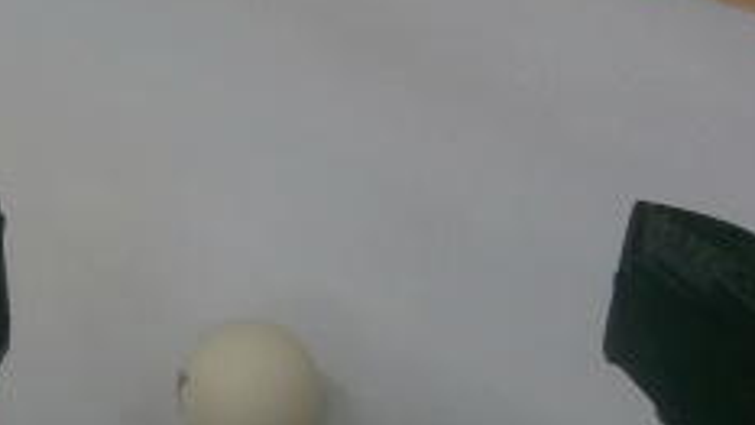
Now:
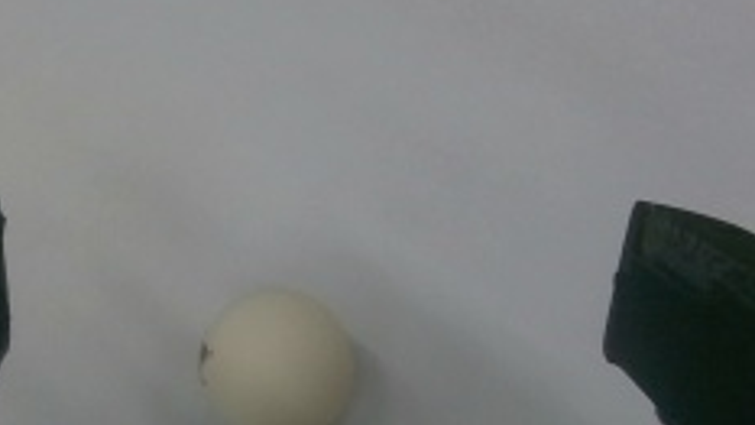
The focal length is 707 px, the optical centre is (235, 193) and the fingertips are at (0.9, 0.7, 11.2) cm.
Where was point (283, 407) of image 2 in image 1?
out of view
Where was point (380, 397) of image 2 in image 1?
[352, 424]
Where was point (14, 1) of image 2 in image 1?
[4, 70]
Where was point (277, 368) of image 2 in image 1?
[252, 391]
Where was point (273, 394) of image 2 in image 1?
[249, 415]
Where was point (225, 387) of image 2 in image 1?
[202, 411]
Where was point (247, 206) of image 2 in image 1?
[223, 249]
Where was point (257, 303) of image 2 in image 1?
[233, 331]
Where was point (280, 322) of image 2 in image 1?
[255, 348]
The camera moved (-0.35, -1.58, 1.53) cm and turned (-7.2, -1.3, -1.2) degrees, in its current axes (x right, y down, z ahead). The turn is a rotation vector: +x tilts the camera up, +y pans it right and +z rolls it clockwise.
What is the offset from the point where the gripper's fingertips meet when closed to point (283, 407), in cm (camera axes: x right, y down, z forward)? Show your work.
Same point in image 1: out of view, so can't triangulate
Depth: about 17.0 cm
Right of the camera = (x - centre x) * depth / focal length = (283 - 235) * 17.0 / 707 = 1.2 cm
Down from the camera = (y - centre y) * depth / focal length = (407 - 193) * 17.0 / 707 = 5.1 cm
From the fingertips = (right, down, depth) - fingertips = (1.2, 5.1, 17.0) - (0.9, 0.7, 11.2) = (0.3, 4.4, 5.8) cm
Is that point where the fingertips would close? no
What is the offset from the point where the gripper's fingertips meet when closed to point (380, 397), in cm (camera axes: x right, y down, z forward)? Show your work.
Same point in image 1: (352, 424)
Lens distortion: small
Corrected for the turn = (352, 424) rotated by (7.2, 1.3, 1.2) degrees = (361, 332)
Parallax in y = 332 - 397 = -65 px
Pixels from centre = 332 - 193 = 139 px
Depth = (focal length * move down - pixels from centre * move ahead) / parallax = (707 * (-1.58) - 139 * 1.53) / (-65) = (-1117.06 - 212.67) / (-65) = -1329.73 / (-65) = 20.5 cm
Right of the camera = (x - centre x) * depth / focal length = (380 - 235) * 20.5 / 707 = 4.2 cm
Down from the camera = (y - centre y) * depth / focal length = (397 - 193) * 20.5 / 707 = 5.9 cm
From the fingertips = (right, down, depth) - fingertips = (4.2, 5.9, 20.5) - (0.9, 0.7, 11.2) = (3.3, 5.2, 9.3) cm
Is that point where the fingertips would close? no
